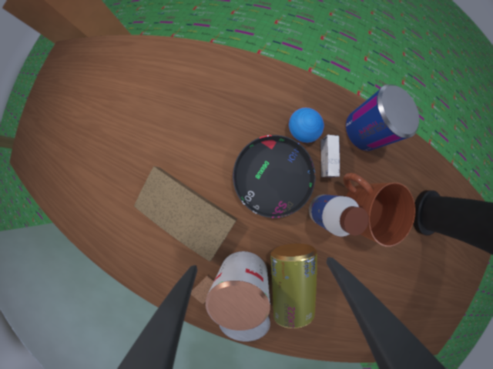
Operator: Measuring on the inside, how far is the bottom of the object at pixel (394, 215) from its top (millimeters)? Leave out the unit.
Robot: 84
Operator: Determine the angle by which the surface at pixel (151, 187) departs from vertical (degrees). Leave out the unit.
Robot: 90
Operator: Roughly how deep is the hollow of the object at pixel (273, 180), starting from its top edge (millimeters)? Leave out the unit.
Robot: 20
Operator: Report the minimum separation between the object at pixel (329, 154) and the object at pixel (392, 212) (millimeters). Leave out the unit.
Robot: 6
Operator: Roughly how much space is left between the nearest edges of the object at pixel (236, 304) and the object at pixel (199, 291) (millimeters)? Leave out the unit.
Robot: 9
